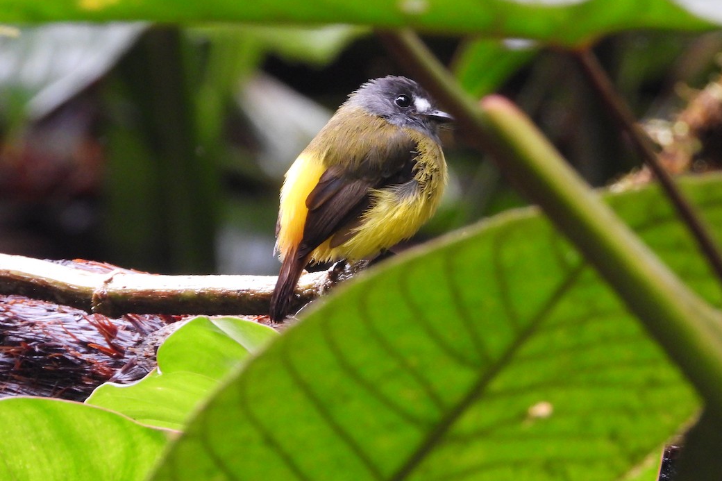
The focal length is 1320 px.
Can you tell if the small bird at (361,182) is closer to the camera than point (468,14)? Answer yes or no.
no
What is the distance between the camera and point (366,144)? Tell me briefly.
Along the camera's viewing axis, point (366,144) is 49.9 centimeters out.
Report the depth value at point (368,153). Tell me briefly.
Point (368,153) sits 49.3 centimeters from the camera.
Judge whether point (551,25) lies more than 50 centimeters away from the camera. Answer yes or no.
no
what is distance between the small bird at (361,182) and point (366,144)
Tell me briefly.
The distance separating the small bird at (361,182) and point (366,144) is roughly 2.2 centimeters.
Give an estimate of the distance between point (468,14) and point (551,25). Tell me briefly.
The 3D distance between point (468,14) and point (551,25) comes to 1.5 centimeters.
